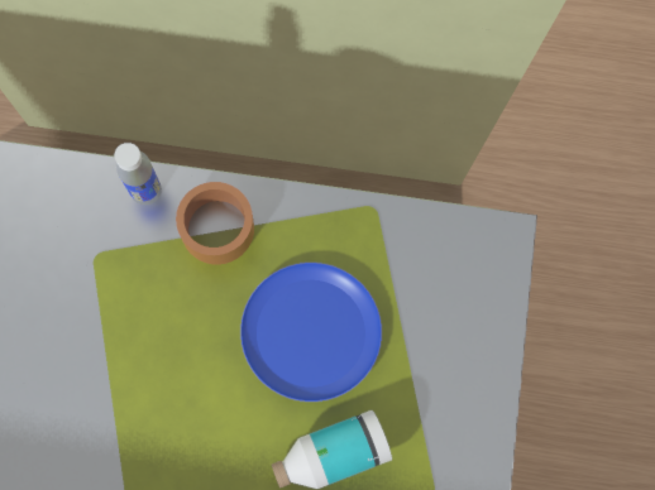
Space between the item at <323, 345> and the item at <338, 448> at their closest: 0.03 meters
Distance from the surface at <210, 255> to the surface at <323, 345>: 0.18 meters
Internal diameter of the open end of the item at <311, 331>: 0.17 meters
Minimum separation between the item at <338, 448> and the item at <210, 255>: 0.24 meters
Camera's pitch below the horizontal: 75 deg
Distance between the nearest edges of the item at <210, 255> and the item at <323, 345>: 0.05 meters
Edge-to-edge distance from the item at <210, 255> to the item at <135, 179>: 0.04 meters
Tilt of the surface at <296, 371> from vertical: 90 deg
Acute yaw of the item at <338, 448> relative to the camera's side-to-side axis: 21 deg
